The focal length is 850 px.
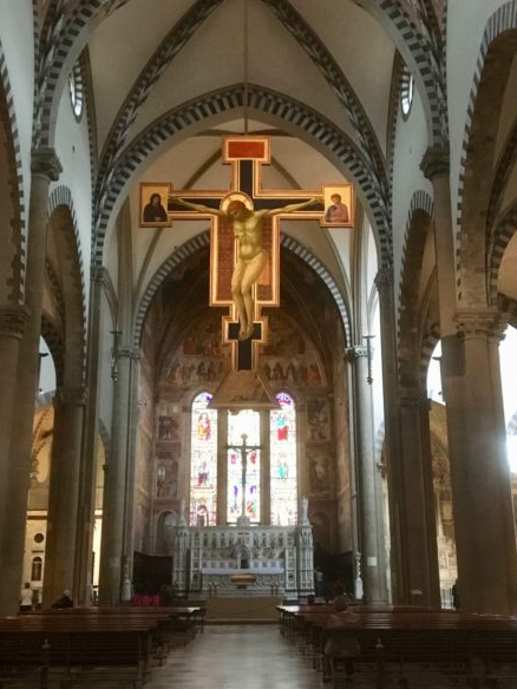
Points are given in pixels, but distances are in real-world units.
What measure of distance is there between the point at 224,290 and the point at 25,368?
3.91m

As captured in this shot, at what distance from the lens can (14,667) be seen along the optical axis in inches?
343

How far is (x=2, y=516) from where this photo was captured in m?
11.8

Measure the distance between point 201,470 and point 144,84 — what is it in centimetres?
1828

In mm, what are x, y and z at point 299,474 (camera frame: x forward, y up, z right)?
(33246, -5128, 1601)

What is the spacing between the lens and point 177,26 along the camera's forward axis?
18130 millimetres

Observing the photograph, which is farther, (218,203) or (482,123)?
(218,203)

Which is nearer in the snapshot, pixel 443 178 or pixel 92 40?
pixel 443 178

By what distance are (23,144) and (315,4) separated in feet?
24.7

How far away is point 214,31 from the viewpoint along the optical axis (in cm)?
1899

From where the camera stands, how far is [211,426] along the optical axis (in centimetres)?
3413

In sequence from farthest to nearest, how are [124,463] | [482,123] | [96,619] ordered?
[124,463] → [482,123] → [96,619]

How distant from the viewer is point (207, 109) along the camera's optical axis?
20550 millimetres

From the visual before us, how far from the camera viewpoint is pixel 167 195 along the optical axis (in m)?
15.1

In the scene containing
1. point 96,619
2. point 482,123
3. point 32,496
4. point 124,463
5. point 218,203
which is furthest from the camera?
point 32,496

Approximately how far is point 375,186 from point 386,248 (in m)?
1.53

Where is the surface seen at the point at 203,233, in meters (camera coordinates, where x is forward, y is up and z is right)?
(27.21, 3.59, -1.77)

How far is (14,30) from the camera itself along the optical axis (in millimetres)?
12831

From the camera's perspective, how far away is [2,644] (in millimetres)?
7964

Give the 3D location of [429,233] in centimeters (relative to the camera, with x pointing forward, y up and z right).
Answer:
(1704, 225, 344)

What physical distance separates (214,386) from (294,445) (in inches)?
158

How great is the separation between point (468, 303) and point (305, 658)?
18.6 ft

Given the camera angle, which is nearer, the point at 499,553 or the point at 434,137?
the point at 499,553
